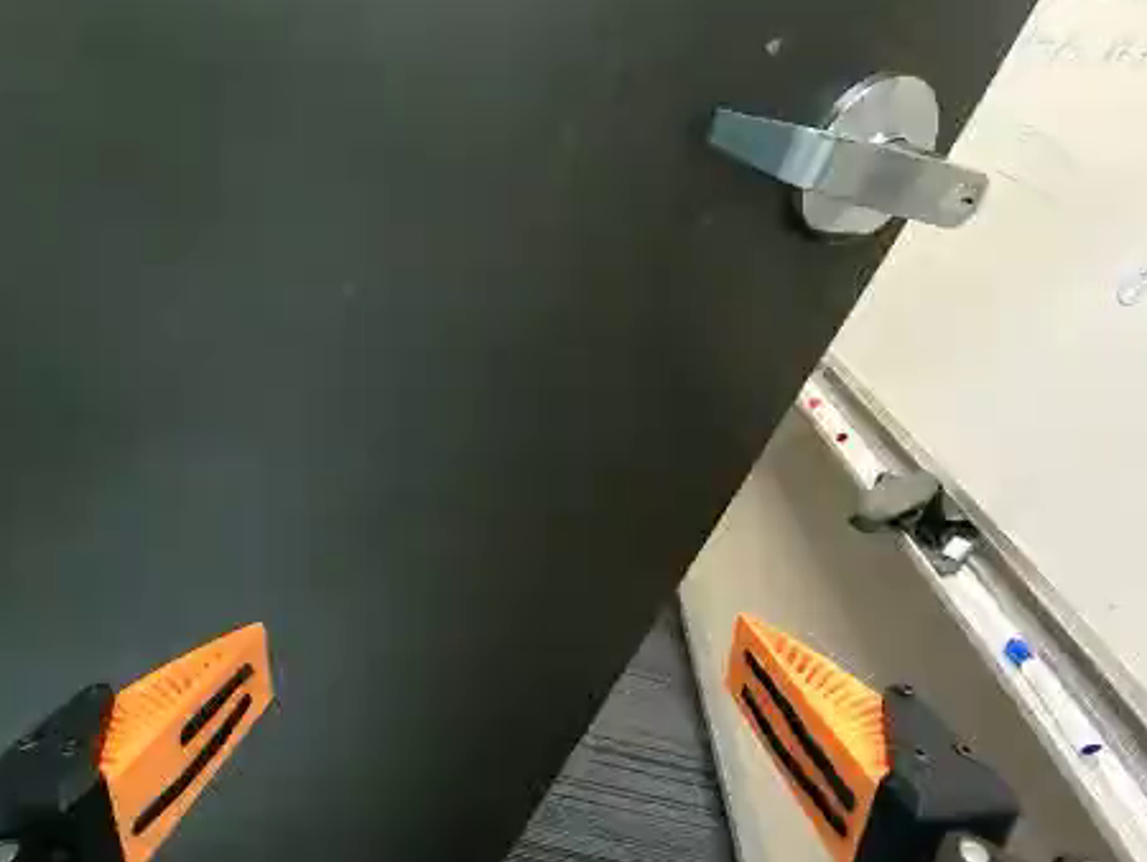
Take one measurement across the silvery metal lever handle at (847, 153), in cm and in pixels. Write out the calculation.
Physical size ≈ 7.5 cm
Endpoints: (843, 98), (854, 233)
Apparent size = sqrt((854 - 843)^2 + (233 - 98)^2) = 135 px
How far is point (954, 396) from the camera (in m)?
0.777
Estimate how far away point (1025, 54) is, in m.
0.776
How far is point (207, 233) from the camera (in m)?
0.254
